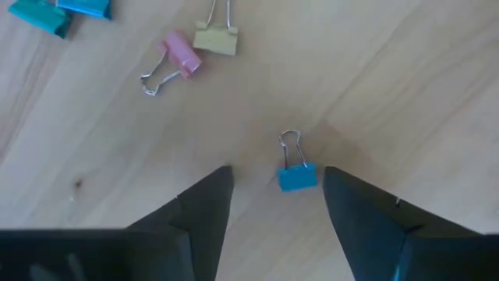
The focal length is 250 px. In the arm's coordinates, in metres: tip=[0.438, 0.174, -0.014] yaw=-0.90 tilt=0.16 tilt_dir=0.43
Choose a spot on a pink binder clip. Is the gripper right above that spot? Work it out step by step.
Pink binder clip: pixel (174, 47)
Going straight down, the gripper lands at: (274, 182)
Gap right in the image ≈ -0.037 m
Gap up in the image ≈ 0.053 m
Image right, in the arm's axes = (cos(yaw), sin(yaw)) = (cos(-0.90), sin(-0.90)) = (0.622, -0.783)
Image up, in the arm's axes = (-sin(yaw), cos(yaw)) = (0.783, 0.622)
Move = gap right * image right + gap up * image up = -0.037 * (0.622, -0.783) + 0.053 * (0.783, 0.622) = (0.018, 0.062) m
Goal = tip + move = (0.438, 0.174) + (0.018, 0.062) = (0.456, 0.236) m
Distance to move = sqrt(0.018^2 + 0.062^2) = 0.065 m
Lined up (within 0.02 m)? 0.065 >= 0.02, so no
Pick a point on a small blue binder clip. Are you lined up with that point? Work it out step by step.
Small blue binder clip: pixel (297, 176)
Going straight down, the gripper lands at: (274, 182)
Gap right in the image ≈ 0.006 m
Gap up in the image ≈ 0.009 m
Image right, in the arm's axes = (cos(yaw), sin(yaw)) = (cos(-0.90), sin(-0.90)) = (0.622, -0.783)
Image up, in the arm's axes = (-sin(yaw), cos(yaw)) = (0.783, 0.622)
Move = gap right * image right + gap up * image up = 0.006 * (0.622, -0.783) + 0.009 * (0.783, 0.622) = (0.011, 0.001) m
Goal = tip + move = (0.438, 0.174) + (0.011, 0.001) = (0.449, 0.175) m
Distance to move = sqrt(0.011^2 + 0.001^2) = 0.011 m
Lined up (within 0.02 m)? 0.011 < 0.02, so yes
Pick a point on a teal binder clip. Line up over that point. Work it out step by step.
Teal binder clip: pixel (45, 16)
Going straight down, the gripper lands at: (274, 182)
Gap right in the image ≈ -0.073 m
Gap up in the image ≈ 0.061 m
Image right, in the arm's axes = (cos(yaw), sin(yaw)) = (cos(-0.90), sin(-0.90)) = (0.622, -0.783)
Image up, in the arm's axes = (-sin(yaw), cos(yaw)) = (0.783, 0.622)
Move = gap right * image right + gap up * image up = -0.073 * (0.622, -0.783) + 0.061 * (0.783, 0.622) = (0.002, 0.095) m
Goal = tip + move = (0.438, 0.174) + (0.002, 0.095) = (0.440, 0.269) m
Distance to move = sqrt(0.002^2 + 0.095^2) = 0.095 m
Already lined up (within 0.02 m)? 0.095 >= 0.02, so no
